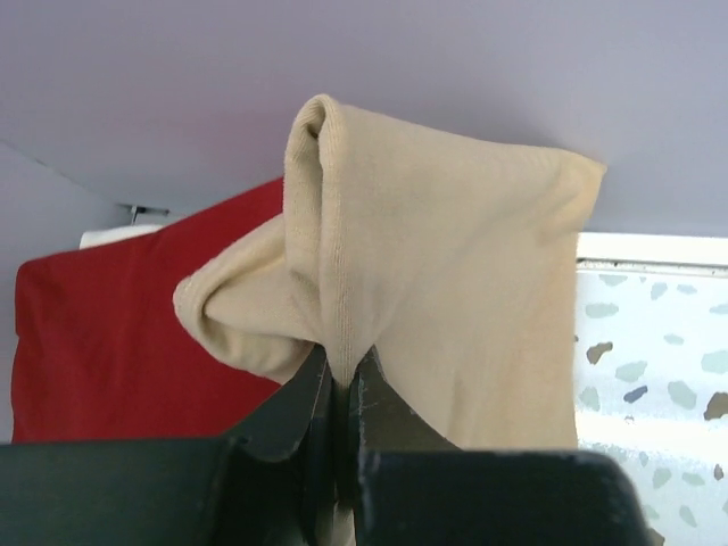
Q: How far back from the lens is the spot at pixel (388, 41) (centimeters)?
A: It's roughly 17.0 cm from the lens.
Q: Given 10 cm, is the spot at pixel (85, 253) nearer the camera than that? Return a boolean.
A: False
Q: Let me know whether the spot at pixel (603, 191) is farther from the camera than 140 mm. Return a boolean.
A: True
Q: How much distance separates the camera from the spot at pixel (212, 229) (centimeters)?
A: The depth is 30.3 cm.
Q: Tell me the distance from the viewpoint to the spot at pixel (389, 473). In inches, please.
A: Looks like 1.3 in.
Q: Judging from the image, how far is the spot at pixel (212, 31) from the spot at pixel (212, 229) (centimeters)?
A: Roughly 14.9 cm.
